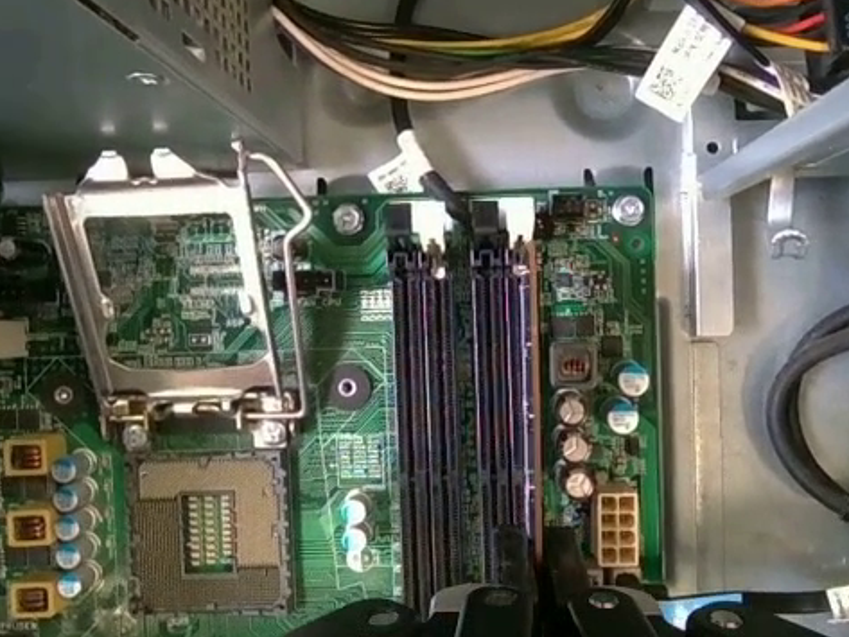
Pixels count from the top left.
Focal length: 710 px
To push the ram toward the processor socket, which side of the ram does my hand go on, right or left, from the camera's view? right
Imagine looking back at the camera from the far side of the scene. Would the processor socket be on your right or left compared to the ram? right
